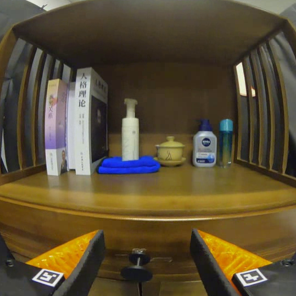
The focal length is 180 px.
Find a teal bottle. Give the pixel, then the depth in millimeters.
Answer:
[226, 141], 443 millimeters

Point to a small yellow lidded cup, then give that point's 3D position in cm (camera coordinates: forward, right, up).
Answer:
[170, 152], at (44.2, 5.7, -1.2)

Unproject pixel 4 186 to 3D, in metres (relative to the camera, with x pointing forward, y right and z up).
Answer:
(0.238, -0.257, -0.071)

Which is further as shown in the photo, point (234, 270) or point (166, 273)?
point (166, 273)

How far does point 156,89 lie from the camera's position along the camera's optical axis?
0.54m

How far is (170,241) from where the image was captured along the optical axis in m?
0.17

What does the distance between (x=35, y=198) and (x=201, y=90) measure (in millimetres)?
540

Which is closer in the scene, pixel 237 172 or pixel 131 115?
pixel 237 172

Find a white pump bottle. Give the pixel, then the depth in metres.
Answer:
(130, 130), 0.434 metres

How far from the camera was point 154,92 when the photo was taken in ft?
1.76

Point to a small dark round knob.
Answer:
(137, 267)

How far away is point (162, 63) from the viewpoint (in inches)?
20.78

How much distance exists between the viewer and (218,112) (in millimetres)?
527

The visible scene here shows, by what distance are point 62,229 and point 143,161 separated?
0.781 ft

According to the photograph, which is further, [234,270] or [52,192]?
[52,192]

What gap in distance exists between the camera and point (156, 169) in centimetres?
38.4

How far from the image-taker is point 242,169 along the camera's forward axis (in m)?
0.41

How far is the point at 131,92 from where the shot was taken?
53.7 centimetres

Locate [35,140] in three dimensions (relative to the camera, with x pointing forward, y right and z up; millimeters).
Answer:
(362, -260, 26)

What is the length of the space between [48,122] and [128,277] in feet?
1.14

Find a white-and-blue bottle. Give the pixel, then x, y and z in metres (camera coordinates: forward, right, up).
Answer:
[205,145], at (0.442, 0.144, 0.010)

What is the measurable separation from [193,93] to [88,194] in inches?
17.96

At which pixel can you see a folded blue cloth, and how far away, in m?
(128, 165), 0.377 m
